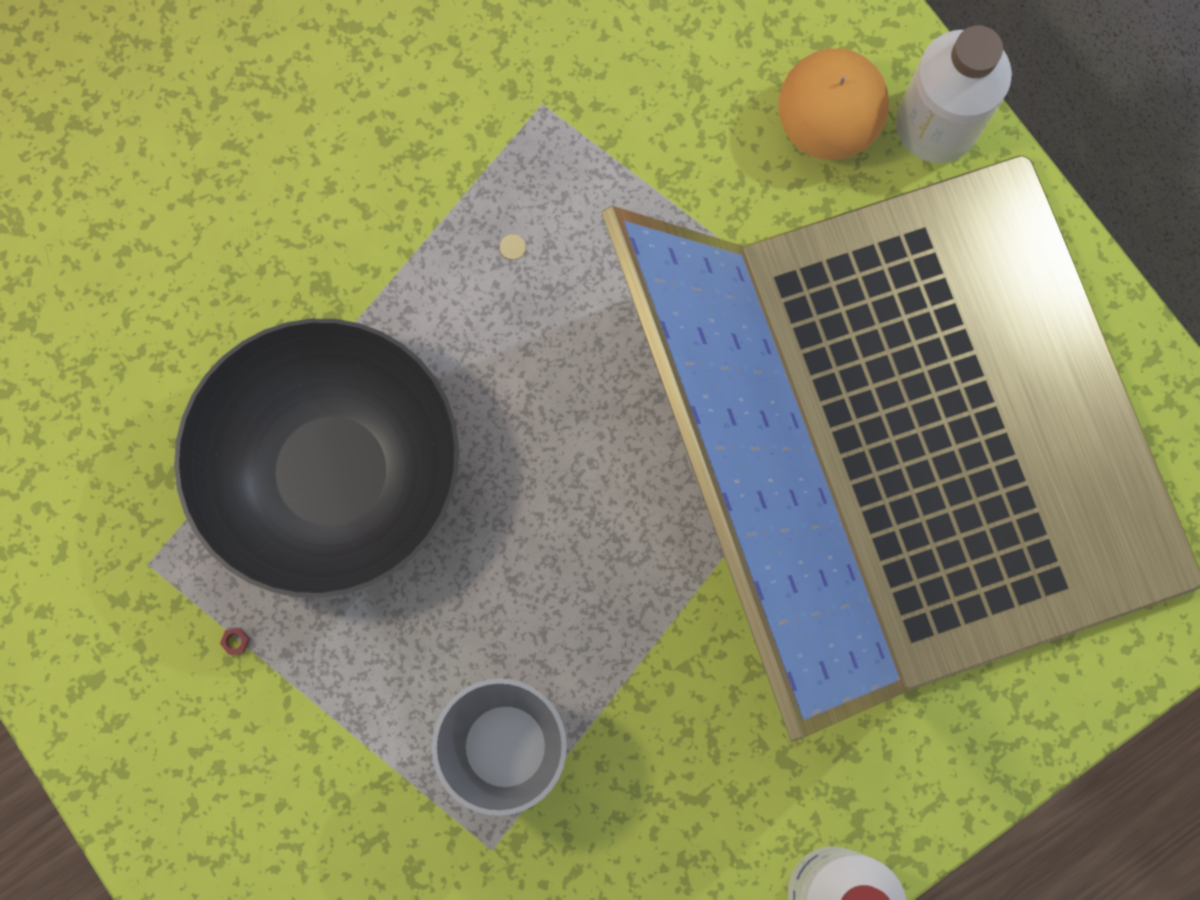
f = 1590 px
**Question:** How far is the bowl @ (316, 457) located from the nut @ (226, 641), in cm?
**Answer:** Roughly 13.5 cm in a straight line.

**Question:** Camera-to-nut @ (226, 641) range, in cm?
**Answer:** The nut @ (226, 641) sits about 104.5 cm away.

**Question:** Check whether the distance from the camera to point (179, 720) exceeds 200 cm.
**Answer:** no

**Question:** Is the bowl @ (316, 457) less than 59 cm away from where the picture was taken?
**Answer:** no

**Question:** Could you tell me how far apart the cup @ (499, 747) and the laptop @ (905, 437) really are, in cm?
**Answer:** Best guess: 33.9 cm.

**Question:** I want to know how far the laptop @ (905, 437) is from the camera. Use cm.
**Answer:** The depth is 106.5 cm.

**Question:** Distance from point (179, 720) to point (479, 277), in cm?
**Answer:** 35.8 cm

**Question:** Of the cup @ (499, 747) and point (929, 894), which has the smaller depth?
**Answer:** The cup @ (499, 747) sits closer.

